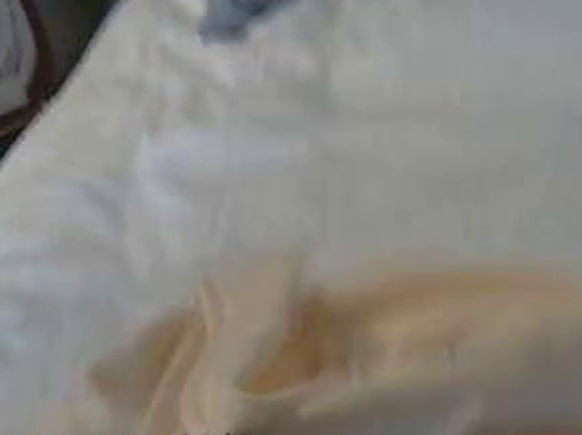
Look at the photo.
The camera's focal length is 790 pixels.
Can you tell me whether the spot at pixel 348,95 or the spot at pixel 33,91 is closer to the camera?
the spot at pixel 348,95
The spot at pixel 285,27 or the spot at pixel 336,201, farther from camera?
the spot at pixel 285,27
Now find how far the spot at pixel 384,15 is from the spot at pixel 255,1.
about 11.0 in
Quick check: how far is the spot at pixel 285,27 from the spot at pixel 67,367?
about 21.9 in
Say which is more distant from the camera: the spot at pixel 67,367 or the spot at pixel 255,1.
the spot at pixel 255,1
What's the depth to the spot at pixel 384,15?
about 31.6 in
